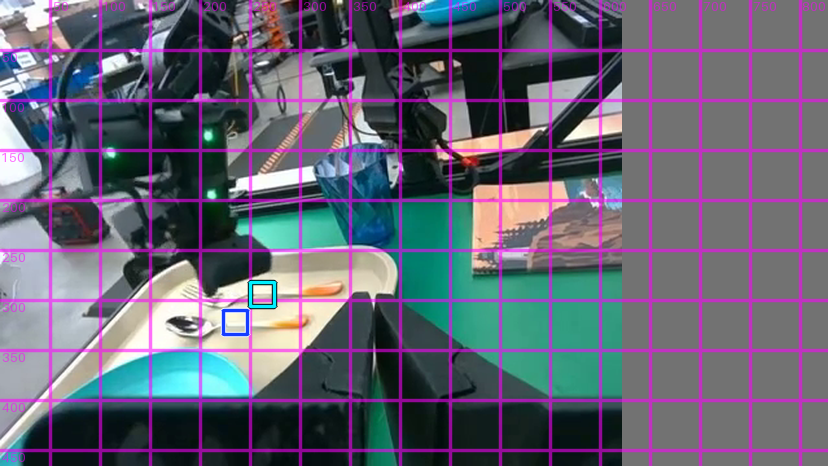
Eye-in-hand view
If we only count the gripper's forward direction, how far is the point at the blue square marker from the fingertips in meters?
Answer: around 0.321 metres
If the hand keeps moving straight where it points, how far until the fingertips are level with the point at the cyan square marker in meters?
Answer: around 0.362 metres
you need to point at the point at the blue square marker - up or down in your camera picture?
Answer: down
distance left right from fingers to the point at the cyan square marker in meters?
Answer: 0.101 metres left
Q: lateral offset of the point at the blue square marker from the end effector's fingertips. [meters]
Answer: 0.126 metres left
